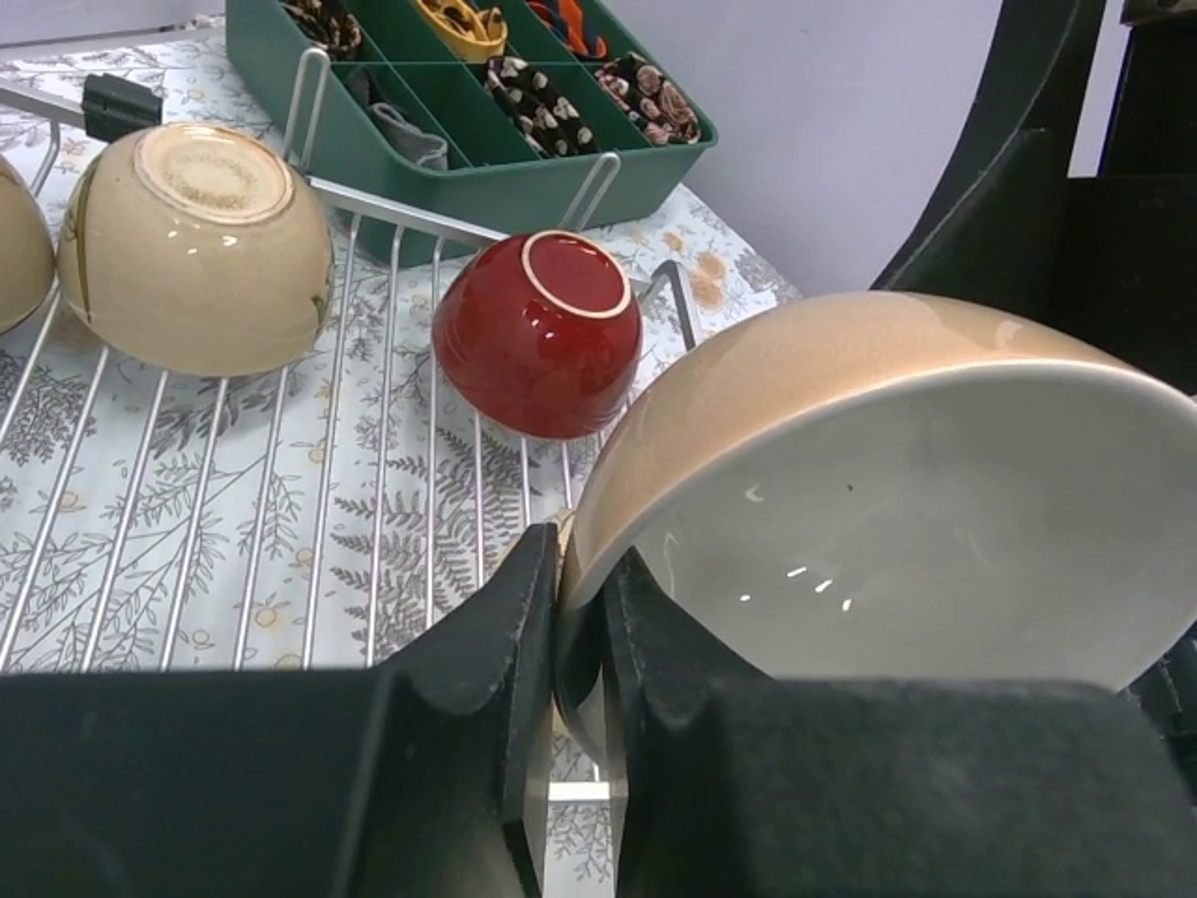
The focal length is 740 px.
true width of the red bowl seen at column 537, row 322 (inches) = 4.1
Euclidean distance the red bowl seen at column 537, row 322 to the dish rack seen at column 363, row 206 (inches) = 4.9
